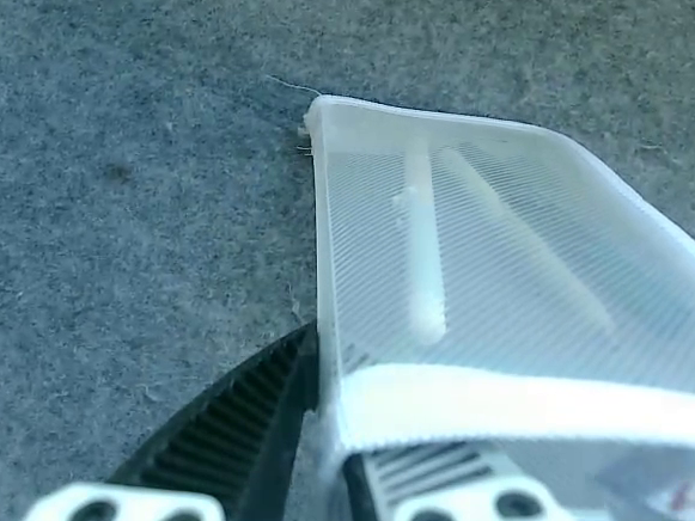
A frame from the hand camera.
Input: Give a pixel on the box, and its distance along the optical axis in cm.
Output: not visible
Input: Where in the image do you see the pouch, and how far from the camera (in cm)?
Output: (x=492, y=250), 21.8 cm
